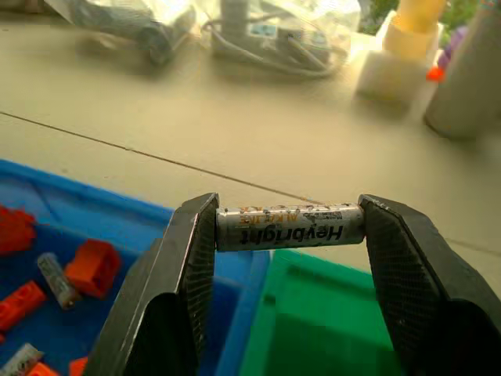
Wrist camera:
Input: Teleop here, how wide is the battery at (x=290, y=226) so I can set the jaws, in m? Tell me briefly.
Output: The breadth of the battery at (x=290, y=226) is about 0.013 meters.
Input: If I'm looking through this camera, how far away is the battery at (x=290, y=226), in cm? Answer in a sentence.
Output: The estimated depth of the battery at (x=290, y=226) from the camera is 9.6 centimeters.
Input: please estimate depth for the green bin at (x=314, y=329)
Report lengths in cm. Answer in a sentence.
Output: The distance from the camera to the green bin at (x=314, y=329) is 18.6 centimeters.
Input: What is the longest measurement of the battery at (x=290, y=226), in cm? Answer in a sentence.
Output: The object referred to as the battery at (x=290, y=226) is roughly 4.6 centimeters long.
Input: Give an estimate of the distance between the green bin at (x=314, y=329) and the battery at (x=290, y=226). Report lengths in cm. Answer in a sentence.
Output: The actual distance between the green bin at (x=314, y=329) and the battery at (x=290, y=226) is close to 11.9 centimeters.
